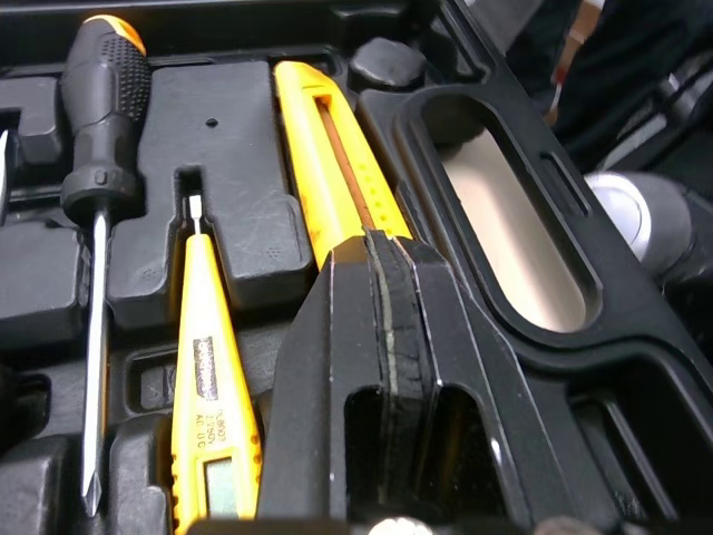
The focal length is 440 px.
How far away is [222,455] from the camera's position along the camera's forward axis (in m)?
0.081

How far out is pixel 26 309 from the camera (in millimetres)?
94

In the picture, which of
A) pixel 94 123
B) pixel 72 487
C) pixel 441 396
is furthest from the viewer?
pixel 94 123

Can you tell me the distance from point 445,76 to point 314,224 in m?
0.094

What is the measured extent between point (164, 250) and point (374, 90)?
8.5 cm

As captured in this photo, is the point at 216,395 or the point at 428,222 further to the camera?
the point at 428,222

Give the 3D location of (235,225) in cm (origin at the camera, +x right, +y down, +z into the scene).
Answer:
(-2.9, -1.0, 10.2)

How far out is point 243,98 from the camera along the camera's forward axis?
0.432ft

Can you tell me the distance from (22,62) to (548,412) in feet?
0.613

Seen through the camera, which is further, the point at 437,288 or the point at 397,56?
the point at 397,56

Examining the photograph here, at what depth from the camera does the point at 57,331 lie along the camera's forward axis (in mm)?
98

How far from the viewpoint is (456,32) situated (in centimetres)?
15.8

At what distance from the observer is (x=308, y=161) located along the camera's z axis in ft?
0.372

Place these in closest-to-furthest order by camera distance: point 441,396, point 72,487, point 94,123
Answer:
point 441,396 → point 72,487 → point 94,123

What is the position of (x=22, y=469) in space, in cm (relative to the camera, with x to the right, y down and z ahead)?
(-6.2, 3.7, 7.9)

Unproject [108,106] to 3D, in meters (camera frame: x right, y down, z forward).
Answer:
(-0.069, -0.044, 0.119)

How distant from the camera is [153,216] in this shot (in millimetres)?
108

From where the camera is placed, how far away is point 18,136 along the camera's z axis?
4.65 inches

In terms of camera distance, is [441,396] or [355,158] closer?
[441,396]

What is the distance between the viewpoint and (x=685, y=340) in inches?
4.19

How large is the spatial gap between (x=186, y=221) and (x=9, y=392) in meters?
0.053

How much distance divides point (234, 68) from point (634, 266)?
13.2cm
